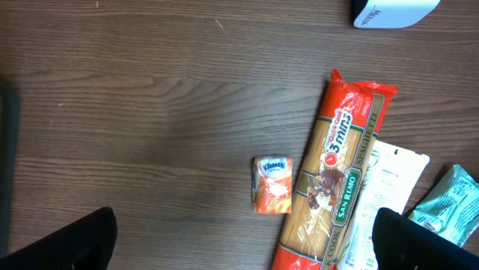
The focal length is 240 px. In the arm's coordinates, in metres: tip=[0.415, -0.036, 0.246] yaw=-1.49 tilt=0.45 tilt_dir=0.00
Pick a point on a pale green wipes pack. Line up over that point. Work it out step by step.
Pale green wipes pack: pixel (446, 213)
Going straight down, the gripper lands at: (232, 159)
Offset right in the picture ≈ 0.291 m
Offset up in the picture ≈ -0.070 m
Picture right, in the arm's axes = (cos(yaw), sin(yaw)) = (cos(-1.49), sin(-1.49)) = (0.081, -0.997)
Picture up, in the arm's axes = (-sin(yaw), cos(yaw)) = (0.997, 0.081)
Move = offset right × picture right + offset up × picture up = 0.291 × (0.081, -0.997) + (-0.070) × (0.997, 0.081) = (-0.046, -0.296) m
Target = tip + move = (0.415, -0.036) + (-0.046, -0.296) = (0.369, -0.332) m
Length of the move = √((-0.046)² + (-0.296)²) = 0.300 m
Lined up before moving (within 0.02 m)? 0.300 ≥ 0.02, so no
